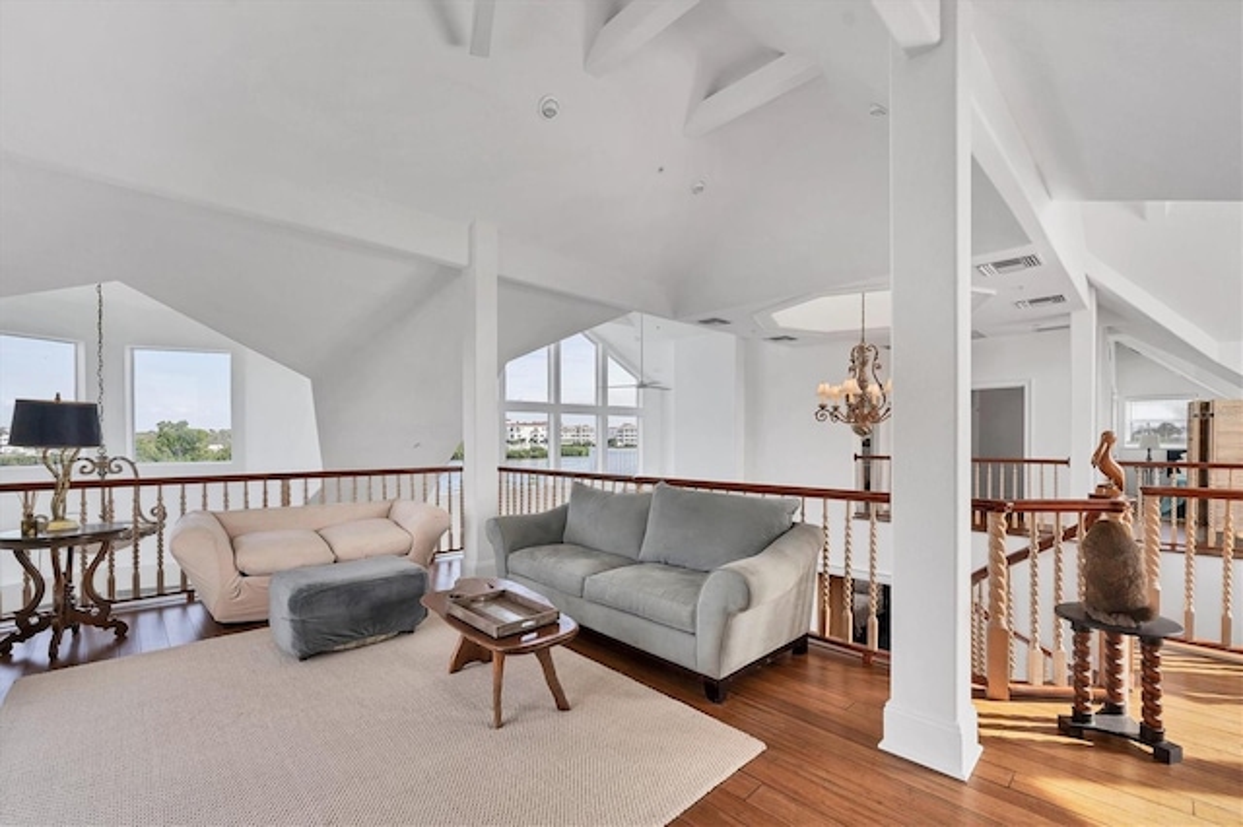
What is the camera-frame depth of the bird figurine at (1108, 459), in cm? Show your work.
Edge pixels: (1103, 431), (1119, 496)
True size across the line of sight ≈ 29.4 cm
Size in the image = sqrt((1119 - 1103)^2 + (496 - 431)^2) = 67 px
Focal length ≈ 570 px
Depth = focal length * true size / size in the image = 570 * 29.4 / 67 = 250.1 cm
